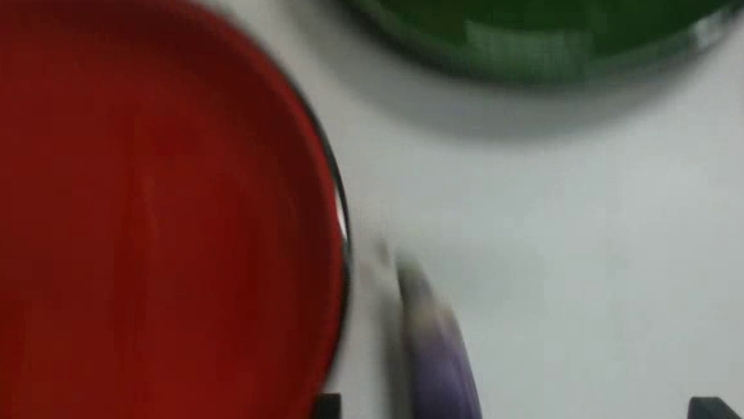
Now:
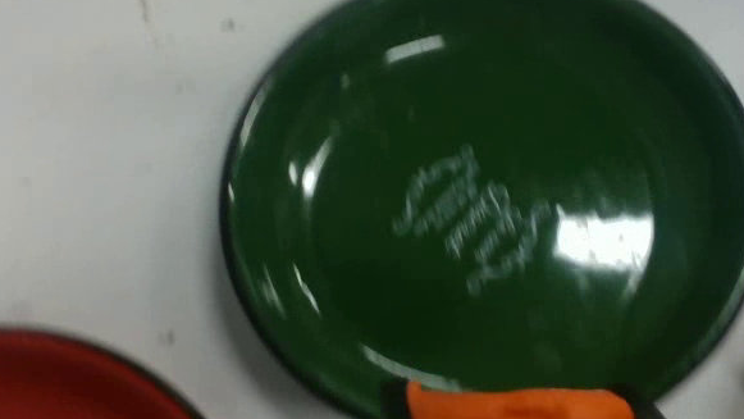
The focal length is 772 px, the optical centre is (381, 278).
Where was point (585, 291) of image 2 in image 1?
out of view
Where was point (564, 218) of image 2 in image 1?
out of view
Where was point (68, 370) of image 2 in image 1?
[129, 18]
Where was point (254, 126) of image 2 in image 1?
out of view
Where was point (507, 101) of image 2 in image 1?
out of view
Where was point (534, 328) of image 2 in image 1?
out of view
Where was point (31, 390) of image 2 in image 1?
[91, 43]
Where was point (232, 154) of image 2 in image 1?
out of view
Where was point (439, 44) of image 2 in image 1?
out of view
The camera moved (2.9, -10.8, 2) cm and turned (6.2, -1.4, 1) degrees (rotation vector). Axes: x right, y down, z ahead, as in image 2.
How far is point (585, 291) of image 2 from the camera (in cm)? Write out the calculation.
Same point in image 1: out of view, so can't triangulate
Estimated depth ≈ 33.2 cm
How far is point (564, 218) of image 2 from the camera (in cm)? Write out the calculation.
Same point in image 1: out of view, so can't triangulate
Estimated depth ≈ 34.3 cm
